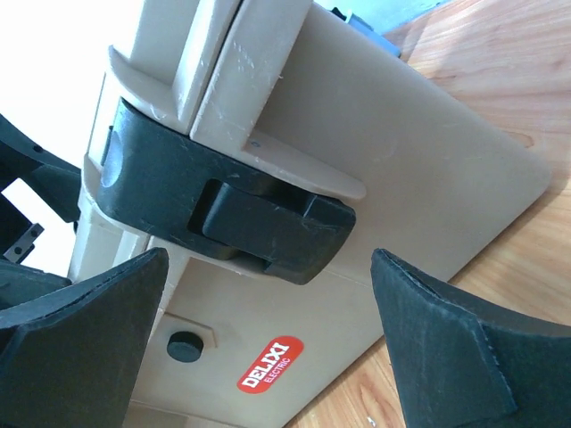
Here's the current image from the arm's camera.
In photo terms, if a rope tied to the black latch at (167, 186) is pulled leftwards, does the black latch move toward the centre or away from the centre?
away from the centre
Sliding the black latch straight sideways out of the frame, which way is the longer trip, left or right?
right
